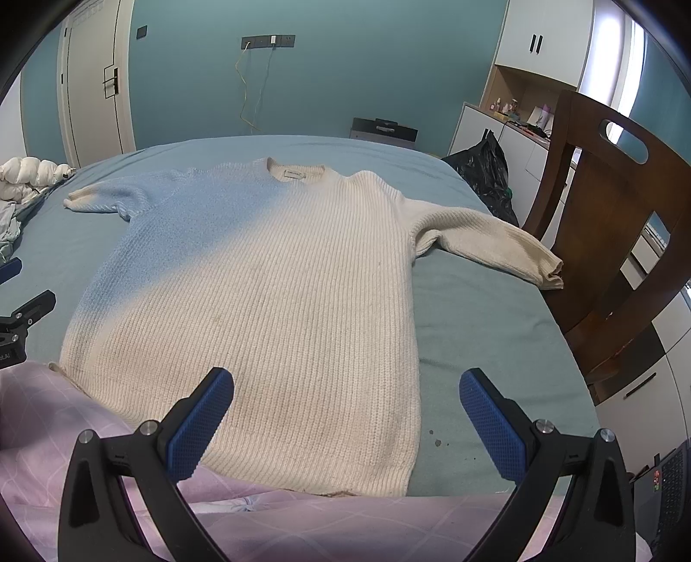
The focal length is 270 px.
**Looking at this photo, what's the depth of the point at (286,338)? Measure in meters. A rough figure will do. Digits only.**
0.30

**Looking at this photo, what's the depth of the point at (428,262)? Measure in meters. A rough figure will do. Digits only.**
0.45

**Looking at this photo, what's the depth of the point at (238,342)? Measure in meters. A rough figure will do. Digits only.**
0.28

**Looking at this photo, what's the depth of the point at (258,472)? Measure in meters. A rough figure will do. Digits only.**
0.20

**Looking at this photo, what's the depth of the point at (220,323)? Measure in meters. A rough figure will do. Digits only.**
0.29

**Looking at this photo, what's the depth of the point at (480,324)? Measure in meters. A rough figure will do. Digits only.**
0.38

